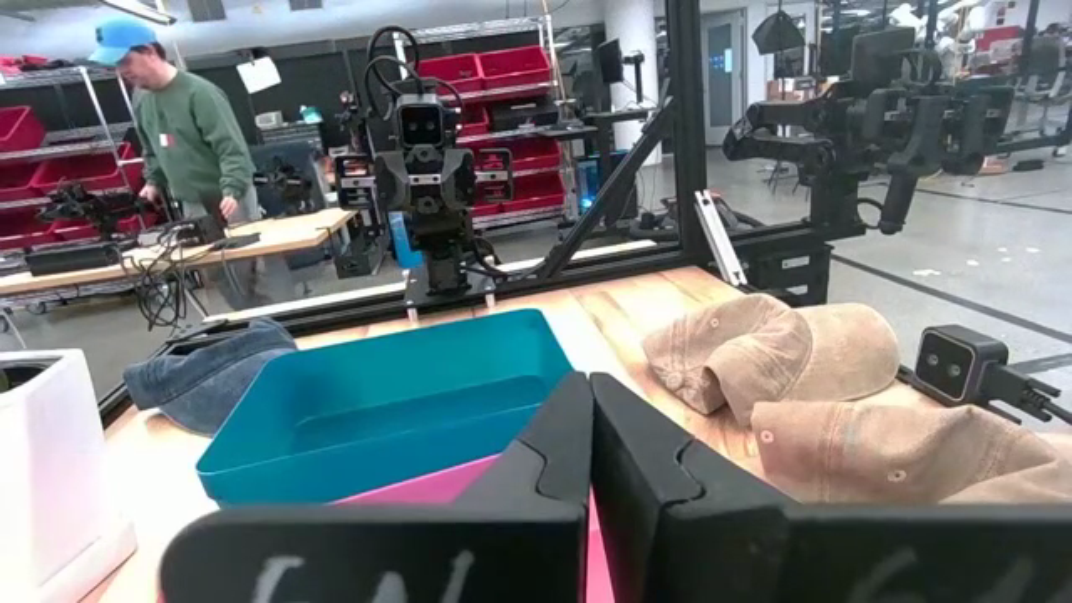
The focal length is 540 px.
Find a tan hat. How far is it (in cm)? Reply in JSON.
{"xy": [746, 352], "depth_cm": 40.1}
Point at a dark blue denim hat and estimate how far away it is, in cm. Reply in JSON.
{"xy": [191, 386], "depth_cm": 55.6}
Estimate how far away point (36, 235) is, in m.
3.444
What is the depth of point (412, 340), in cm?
48.1
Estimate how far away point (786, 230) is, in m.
0.823
